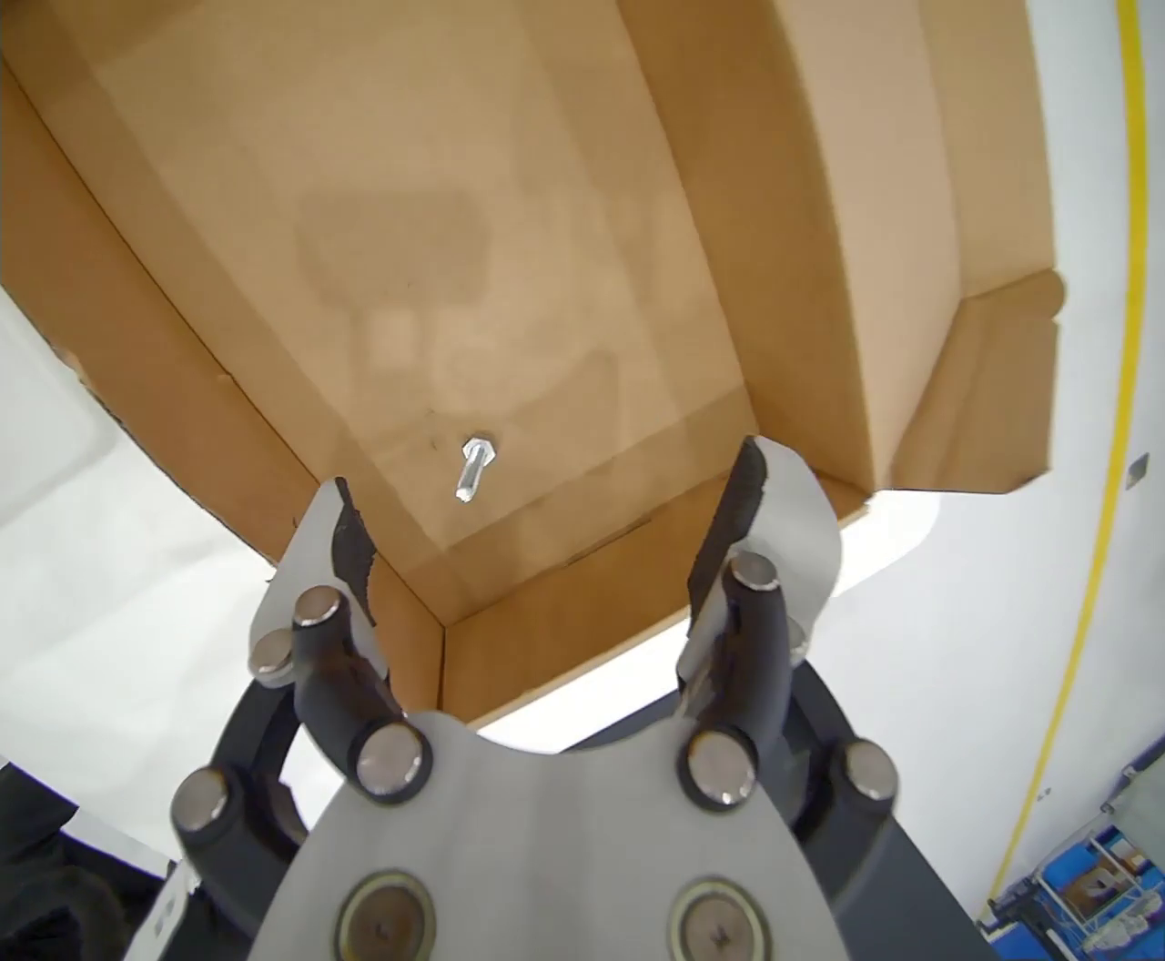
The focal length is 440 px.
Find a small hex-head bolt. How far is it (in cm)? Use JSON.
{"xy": [473, 468], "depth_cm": 20.2}
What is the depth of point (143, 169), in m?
0.143
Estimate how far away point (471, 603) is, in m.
0.236
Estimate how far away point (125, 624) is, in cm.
21.1
